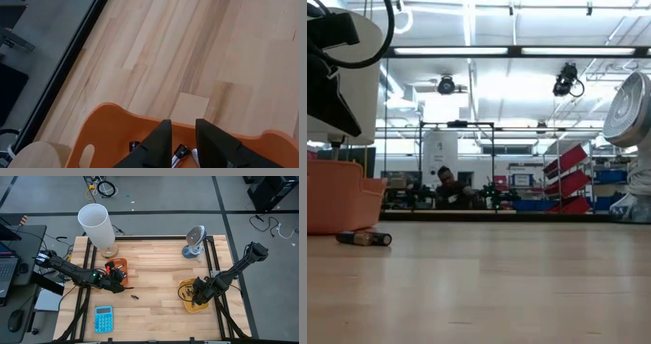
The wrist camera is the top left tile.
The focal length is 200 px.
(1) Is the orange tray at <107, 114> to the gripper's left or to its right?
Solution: left
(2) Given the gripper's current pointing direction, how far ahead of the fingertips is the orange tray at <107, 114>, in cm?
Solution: 9.8
